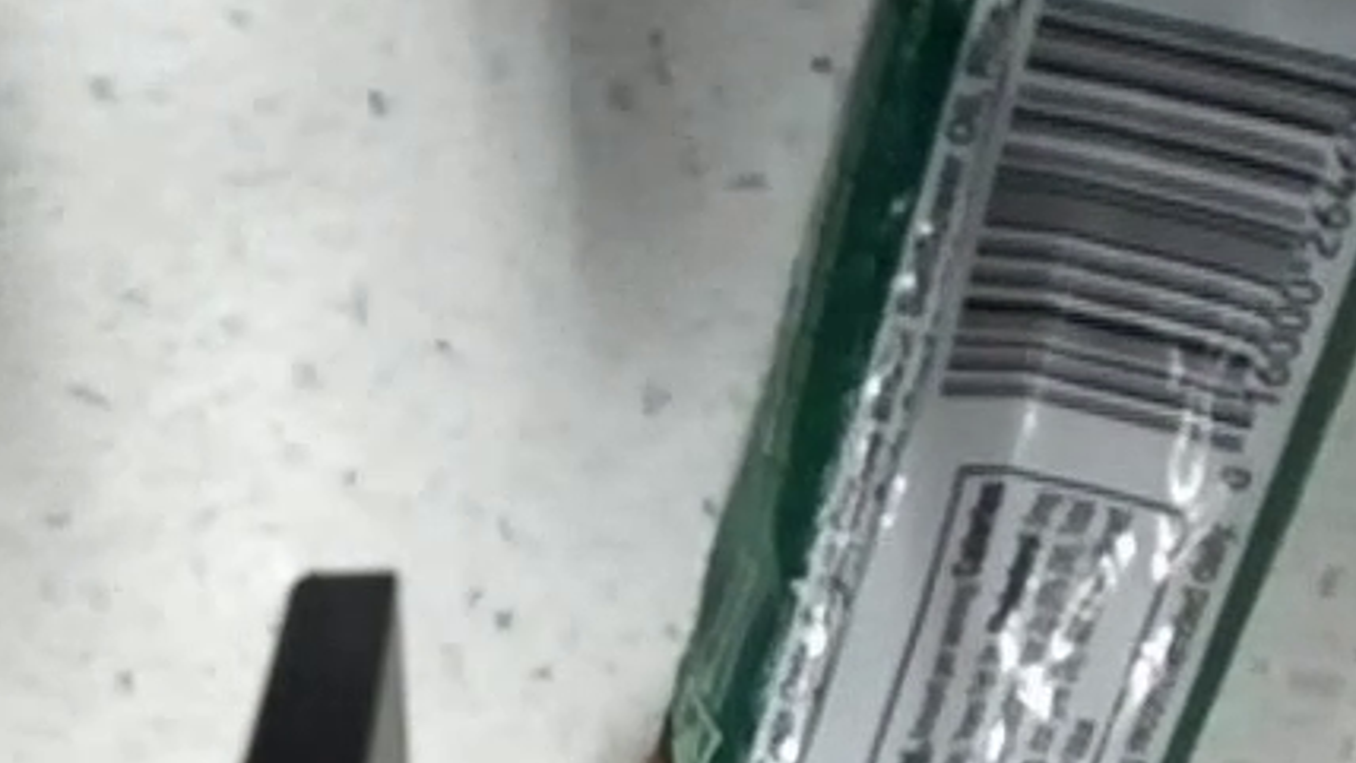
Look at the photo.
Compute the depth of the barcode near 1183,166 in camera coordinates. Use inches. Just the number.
6.7
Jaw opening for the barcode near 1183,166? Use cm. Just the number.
2.5
